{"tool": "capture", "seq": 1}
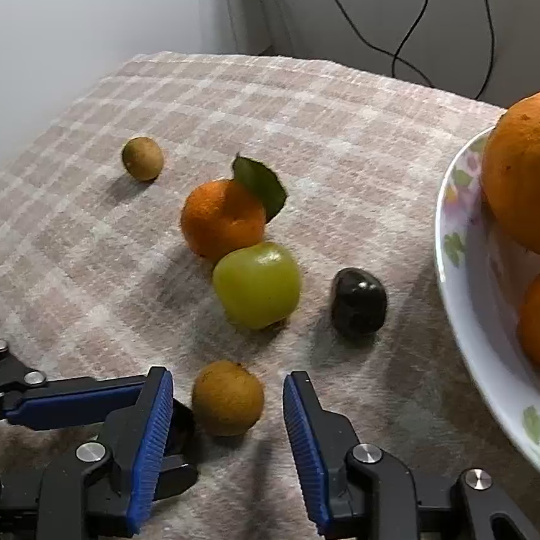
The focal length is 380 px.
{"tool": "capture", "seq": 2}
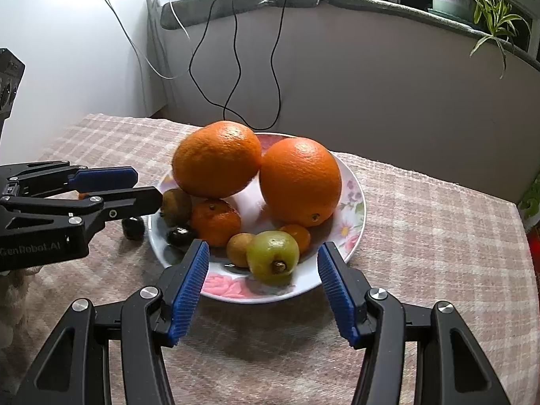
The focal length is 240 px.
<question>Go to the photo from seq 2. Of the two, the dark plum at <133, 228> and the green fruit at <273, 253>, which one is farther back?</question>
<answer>The dark plum</answer>
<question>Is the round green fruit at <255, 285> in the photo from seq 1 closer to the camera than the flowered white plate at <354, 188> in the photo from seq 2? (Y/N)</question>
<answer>Y</answer>
